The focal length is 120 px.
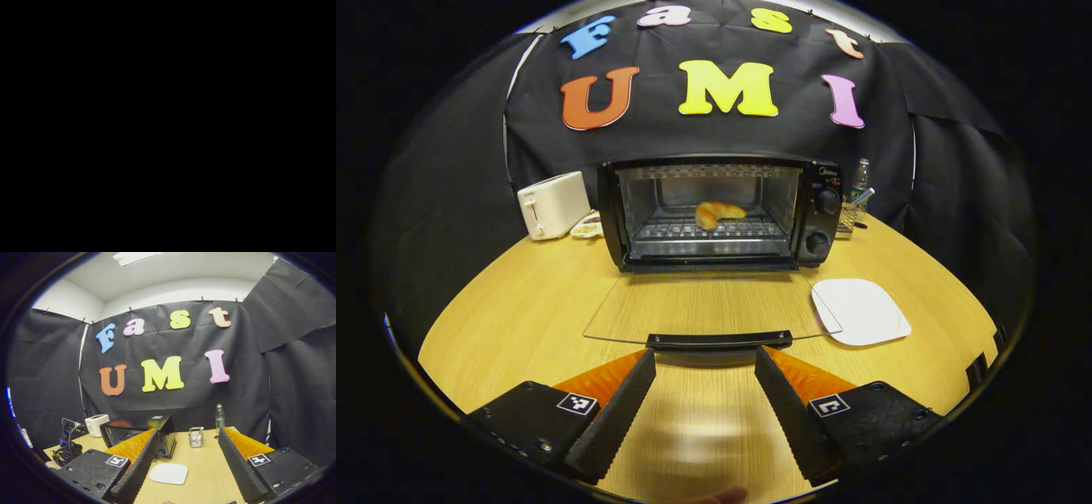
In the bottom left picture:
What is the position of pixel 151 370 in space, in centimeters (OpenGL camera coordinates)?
(-14.3, 7.5, -105.5)

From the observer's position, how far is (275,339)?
2.019 ft

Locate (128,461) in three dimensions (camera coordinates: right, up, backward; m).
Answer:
(-0.035, -0.072, -0.071)

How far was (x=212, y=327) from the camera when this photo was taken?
3.327 feet

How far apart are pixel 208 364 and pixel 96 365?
3.770 feet

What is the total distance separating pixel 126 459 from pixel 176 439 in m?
0.720

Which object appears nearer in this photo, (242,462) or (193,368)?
(242,462)

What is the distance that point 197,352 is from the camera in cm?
100.3

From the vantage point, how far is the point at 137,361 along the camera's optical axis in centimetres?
109.2

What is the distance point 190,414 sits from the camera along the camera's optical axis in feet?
2.995

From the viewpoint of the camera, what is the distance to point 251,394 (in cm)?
80.8

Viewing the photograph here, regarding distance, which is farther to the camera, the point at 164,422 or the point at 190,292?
the point at 190,292

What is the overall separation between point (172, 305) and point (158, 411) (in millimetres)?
1285

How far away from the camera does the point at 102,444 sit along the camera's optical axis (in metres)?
0.615

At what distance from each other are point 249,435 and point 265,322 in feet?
3.756

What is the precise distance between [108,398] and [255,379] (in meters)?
1.352

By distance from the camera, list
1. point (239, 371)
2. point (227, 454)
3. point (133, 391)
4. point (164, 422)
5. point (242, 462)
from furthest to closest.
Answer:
point (133, 391)
point (239, 371)
point (164, 422)
point (227, 454)
point (242, 462)

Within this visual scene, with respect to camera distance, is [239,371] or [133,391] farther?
[133,391]

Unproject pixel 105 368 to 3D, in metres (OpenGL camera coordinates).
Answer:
(-0.656, 0.111, -1.140)

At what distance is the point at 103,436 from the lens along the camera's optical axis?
48.6 cm

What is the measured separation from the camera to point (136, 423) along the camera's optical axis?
0.554m

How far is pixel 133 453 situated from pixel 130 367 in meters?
1.071

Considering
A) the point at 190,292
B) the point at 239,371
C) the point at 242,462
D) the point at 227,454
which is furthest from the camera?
the point at 190,292
